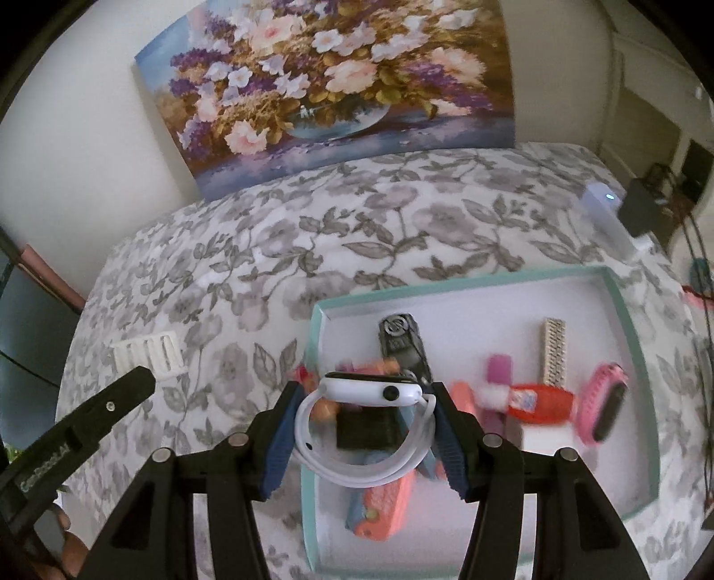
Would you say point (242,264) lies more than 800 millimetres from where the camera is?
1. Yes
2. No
2.

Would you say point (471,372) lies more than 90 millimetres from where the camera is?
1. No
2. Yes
2.

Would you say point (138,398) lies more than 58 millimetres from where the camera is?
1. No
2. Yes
2.

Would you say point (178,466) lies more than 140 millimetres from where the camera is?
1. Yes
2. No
2.

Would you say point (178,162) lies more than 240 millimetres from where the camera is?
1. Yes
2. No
1.

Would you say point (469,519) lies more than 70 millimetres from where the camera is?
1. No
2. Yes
2.

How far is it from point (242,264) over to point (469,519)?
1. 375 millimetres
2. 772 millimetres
1.

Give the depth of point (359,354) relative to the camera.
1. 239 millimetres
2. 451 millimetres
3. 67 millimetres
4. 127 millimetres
1.

